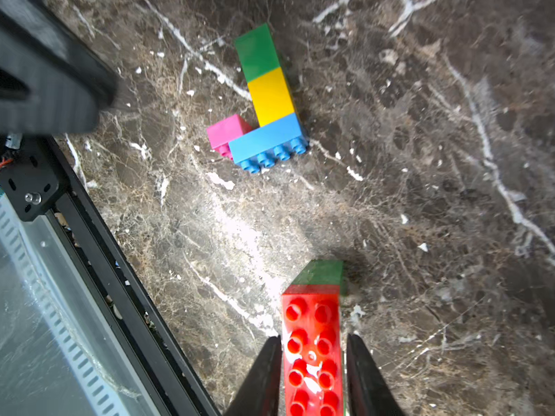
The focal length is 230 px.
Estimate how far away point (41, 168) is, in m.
0.264
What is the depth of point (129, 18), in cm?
25.7
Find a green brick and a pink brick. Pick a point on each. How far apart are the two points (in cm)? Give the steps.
Green brick: pixel (254, 45), depth: about 20.0 cm
Pink brick: pixel (231, 127), depth: about 20.3 cm
Offset across the image: about 6.8 cm
Depth offset = 20.3 - 20.0 = 0.3 cm
Straight-line distance = sqrt(offset across the image^2 + depth offset^2) = sqrt(6.8^2 + 0.3^2) = 6.8 cm
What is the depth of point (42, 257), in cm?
27.3
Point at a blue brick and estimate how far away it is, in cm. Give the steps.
Pixel: (266, 145)
Edge pixels: (233, 160), (304, 130)
Apparent span = sqrt((304 - 233)^2 + (160 - 130)^2) = 77 px
Physical span: about 6.5 cm
Depth = focal length * physical span / apparent span = 230 * 6.5 / 77 = 19.4 cm
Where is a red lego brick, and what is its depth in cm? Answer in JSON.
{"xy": [310, 302], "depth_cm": 12.3}
